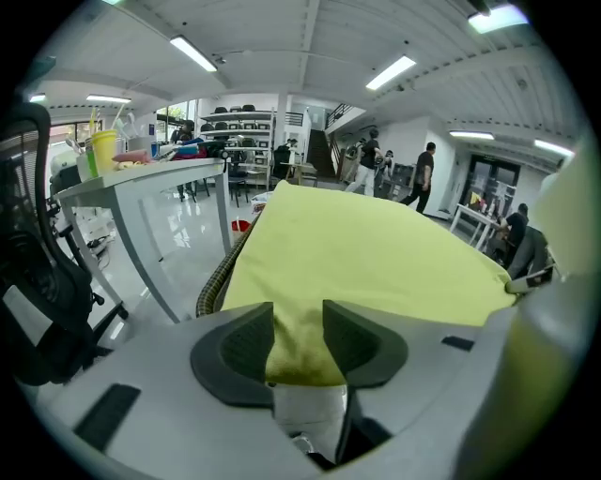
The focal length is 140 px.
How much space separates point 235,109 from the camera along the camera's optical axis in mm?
2532

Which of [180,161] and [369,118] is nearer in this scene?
[180,161]

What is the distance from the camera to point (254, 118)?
2780 mm

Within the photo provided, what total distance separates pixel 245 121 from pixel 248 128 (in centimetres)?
39.8

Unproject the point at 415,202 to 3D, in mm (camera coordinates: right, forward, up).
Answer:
(3270, 3219, 885)

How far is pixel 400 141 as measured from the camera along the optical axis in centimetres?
323.6

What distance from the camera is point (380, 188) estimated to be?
3472mm

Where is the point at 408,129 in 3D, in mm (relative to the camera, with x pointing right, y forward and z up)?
(3162, 2836, 3001)

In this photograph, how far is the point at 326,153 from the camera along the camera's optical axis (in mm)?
5952

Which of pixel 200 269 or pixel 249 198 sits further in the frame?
pixel 249 198

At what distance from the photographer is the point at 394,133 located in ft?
11.12

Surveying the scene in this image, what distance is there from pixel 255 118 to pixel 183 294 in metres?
3.84

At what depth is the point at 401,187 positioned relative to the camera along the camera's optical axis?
3.17 metres

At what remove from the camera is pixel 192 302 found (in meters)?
0.74

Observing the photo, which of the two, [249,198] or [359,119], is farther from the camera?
[359,119]

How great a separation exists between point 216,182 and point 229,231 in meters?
0.28

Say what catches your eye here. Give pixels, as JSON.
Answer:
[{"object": "table", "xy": [141, 179]}]

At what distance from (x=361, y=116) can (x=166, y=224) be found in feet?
18.32
